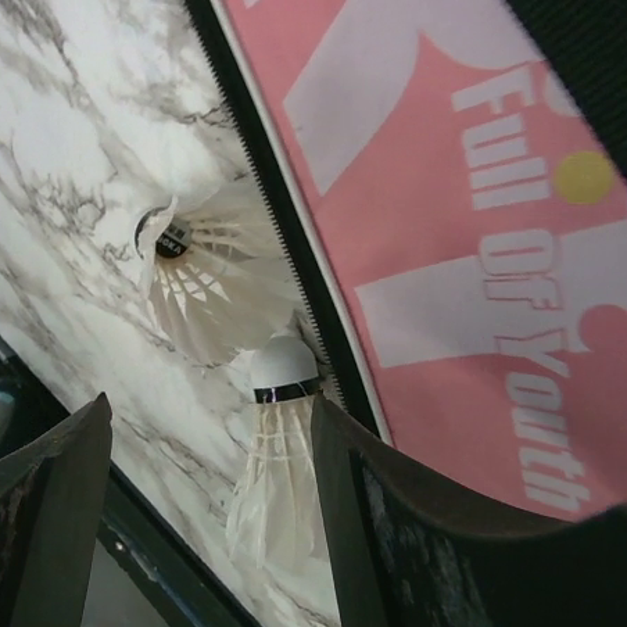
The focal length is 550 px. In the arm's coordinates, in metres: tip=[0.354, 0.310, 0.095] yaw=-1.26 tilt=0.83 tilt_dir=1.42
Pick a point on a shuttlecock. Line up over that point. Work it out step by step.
Shuttlecock: pixel (273, 523)
Going straight down, the gripper lands at: (323, 337)
Error right in the picture ≈ 0.003 m
Error up in the picture ≈ -0.066 m
Picture right, in the arm's axes = (cos(yaw), sin(yaw)) = (cos(-1.26), sin(-1.26)) = (0.306, -0.952)
Picture up, in the arm's axes = (-sin(yaw), cos(yaw)) = (0.952, 0.306)
Move = error right * picture right + error up * picture up = 0.003 * (0.306, -0.952) + (-0.066) * (0.952, 0.306) = (-0.062, -0.023) m
New position = tip + move = (0.354, 0.310) + (-0.062, -0.023) = (0.292, 0.287) m
Distance to move = sqrt((-0.062)^2 + (-0.023)^2) = 0.066 m
Lined up before the move (within 0.02 m)? 0.066 >= 0.02, so no
